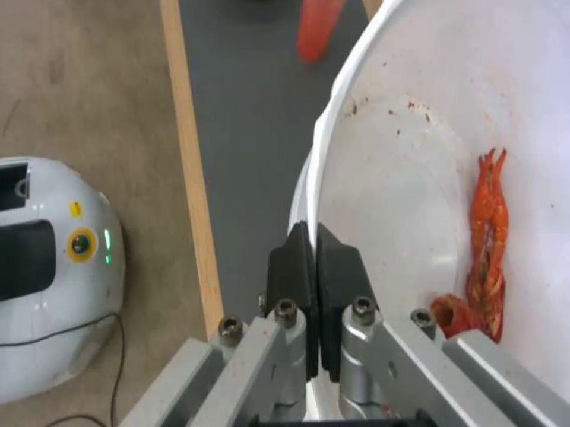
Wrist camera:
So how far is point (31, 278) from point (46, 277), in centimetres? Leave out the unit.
3.4
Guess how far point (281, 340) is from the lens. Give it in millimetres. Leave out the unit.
84
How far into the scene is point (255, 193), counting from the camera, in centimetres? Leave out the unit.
51.1
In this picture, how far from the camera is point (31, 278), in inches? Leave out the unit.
33.2
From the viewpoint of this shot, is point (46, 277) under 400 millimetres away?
Nope
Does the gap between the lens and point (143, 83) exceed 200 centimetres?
Nope
